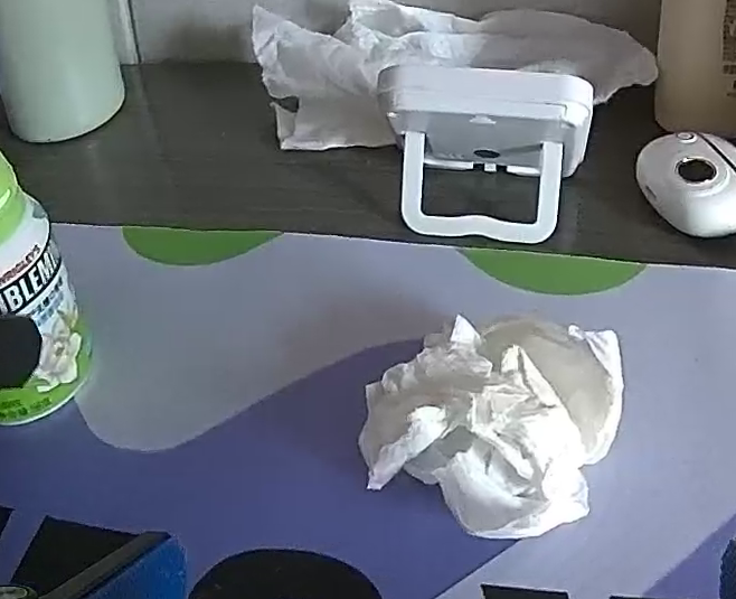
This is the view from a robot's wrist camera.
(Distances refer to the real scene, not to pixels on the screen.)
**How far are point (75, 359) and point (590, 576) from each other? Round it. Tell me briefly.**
approx 6 inches

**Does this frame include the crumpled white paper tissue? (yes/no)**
Yes.

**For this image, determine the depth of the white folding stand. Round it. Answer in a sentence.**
The depth is 11 inches.

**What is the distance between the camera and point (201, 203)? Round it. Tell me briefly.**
Maybe 13 inches.

